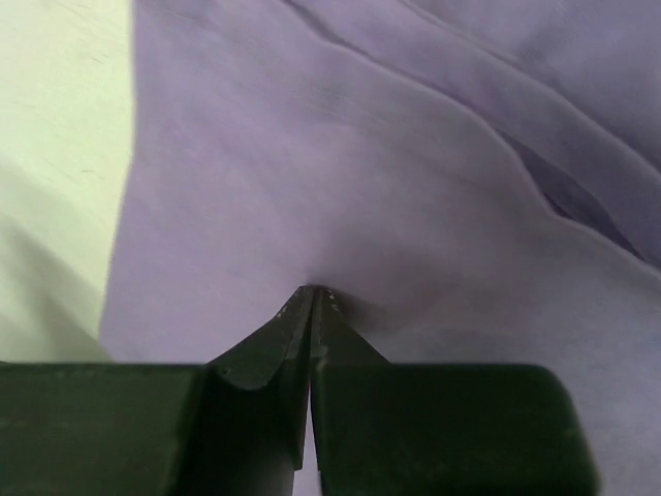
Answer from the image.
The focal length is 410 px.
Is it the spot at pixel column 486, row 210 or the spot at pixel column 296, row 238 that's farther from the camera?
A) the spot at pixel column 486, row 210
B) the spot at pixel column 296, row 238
B
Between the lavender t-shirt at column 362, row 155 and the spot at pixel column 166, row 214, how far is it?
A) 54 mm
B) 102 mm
B
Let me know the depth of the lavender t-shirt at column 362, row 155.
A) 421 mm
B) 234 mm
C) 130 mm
C
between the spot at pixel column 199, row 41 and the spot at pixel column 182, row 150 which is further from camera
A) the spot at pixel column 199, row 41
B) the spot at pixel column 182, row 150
B
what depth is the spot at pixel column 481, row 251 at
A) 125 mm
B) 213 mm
A
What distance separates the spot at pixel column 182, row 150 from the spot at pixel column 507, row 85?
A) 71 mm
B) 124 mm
B
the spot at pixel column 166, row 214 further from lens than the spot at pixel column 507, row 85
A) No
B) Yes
B
